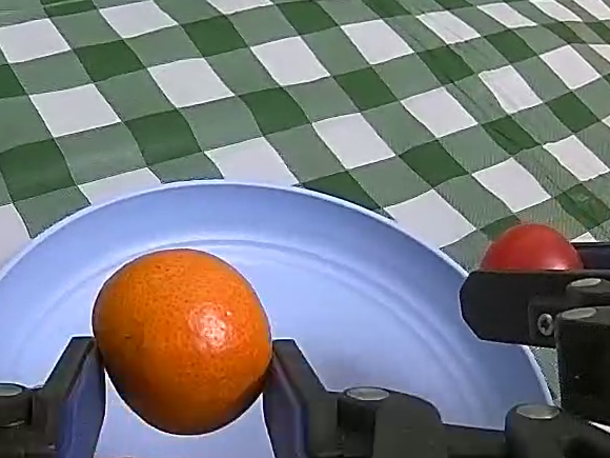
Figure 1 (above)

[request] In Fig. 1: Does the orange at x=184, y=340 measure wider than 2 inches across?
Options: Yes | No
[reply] No
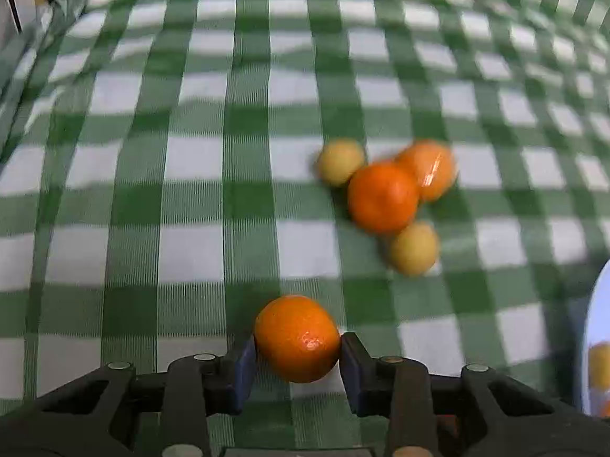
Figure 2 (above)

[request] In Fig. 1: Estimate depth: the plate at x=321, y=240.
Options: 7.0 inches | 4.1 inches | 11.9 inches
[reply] 11.9 inches
